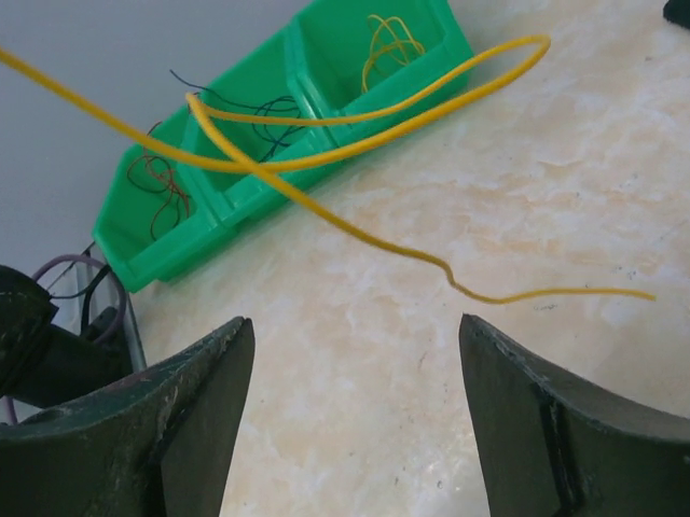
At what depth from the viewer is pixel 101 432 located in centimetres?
6.5

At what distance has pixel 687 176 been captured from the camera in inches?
8.57

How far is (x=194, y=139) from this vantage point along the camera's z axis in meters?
0.420

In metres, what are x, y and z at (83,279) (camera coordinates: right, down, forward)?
(-0.319, 0.026, 0.584)

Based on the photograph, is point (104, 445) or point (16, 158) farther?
point (16, 158)

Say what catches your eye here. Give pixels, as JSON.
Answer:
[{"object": "wire", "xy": [560, 291]}]

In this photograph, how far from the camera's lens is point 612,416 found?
0.071m

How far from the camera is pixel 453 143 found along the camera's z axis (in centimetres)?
33.7

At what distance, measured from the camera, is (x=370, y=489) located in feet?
0.735

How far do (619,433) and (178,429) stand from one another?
74mm

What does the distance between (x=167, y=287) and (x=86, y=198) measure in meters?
0.266

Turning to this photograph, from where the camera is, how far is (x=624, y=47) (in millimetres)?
291

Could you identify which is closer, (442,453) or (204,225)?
(442,453)

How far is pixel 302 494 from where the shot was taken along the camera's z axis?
0.245 m

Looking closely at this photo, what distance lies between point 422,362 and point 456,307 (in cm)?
3.6

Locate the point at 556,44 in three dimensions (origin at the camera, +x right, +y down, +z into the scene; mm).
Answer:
(156, -157, 333)

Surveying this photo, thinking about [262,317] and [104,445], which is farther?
[262,317]

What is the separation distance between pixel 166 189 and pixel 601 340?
0.453 metres
